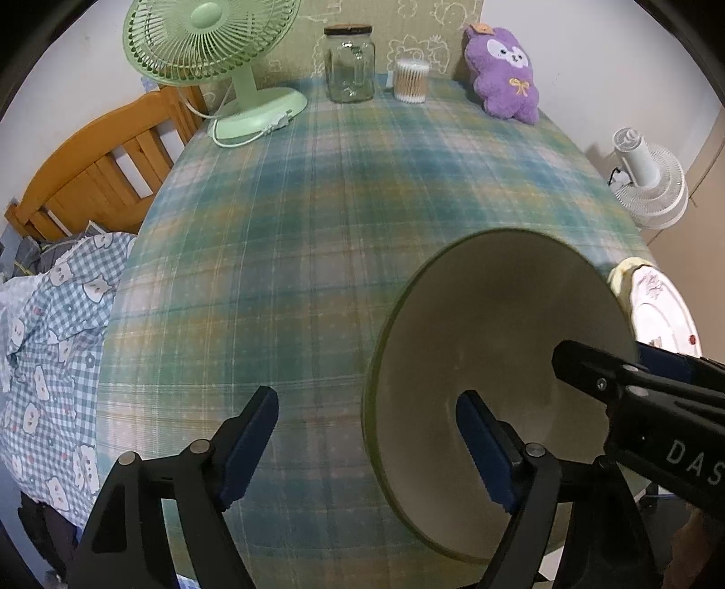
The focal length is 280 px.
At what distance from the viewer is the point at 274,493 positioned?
5.94 inches

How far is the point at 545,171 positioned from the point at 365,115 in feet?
0.889

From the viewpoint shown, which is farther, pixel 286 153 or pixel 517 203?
pixel 286 153

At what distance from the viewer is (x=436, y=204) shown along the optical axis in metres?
0.251

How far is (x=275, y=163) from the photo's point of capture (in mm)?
282

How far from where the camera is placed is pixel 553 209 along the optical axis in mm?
258

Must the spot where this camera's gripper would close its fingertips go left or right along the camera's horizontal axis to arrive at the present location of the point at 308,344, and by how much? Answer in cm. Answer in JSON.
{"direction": "left", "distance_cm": 4.0}

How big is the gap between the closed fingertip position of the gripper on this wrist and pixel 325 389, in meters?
0.059

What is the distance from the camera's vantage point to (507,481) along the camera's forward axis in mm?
62

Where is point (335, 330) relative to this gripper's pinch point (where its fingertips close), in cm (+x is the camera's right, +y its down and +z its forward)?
(-2.1, -2.5, 6.8)

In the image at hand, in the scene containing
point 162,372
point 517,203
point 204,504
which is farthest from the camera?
point 517,203

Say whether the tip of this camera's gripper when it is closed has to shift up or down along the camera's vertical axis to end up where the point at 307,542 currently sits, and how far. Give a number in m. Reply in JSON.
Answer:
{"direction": "down", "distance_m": 0.115}

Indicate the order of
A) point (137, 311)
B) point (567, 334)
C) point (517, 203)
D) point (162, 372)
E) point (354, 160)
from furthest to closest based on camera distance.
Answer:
1. point (354, 160)
2. point (517, 203)
3. point (137, 311)
4. point (162, 372)
5. point (567, 334)

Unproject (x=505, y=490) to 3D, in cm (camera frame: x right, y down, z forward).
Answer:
(4.0, 5.0, 6.1)

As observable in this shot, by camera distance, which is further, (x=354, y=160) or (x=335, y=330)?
(x=354, y=160)

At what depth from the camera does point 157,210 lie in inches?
10.22

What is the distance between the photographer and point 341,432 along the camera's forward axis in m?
0.169

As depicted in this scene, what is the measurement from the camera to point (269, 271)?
0.219 metres

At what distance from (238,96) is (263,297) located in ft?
1.195

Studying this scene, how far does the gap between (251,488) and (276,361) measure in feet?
0.307

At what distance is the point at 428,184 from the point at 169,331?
0.286 meters

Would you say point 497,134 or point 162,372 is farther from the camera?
point 497,134

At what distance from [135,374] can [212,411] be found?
93 millimetres

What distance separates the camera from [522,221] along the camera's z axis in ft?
0.808

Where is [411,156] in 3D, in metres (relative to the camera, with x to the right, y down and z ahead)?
(0.053, -0.187, 0.286)

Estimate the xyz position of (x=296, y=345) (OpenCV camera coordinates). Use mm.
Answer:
(-49, 21, 193)

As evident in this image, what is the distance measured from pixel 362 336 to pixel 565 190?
13.36 inches
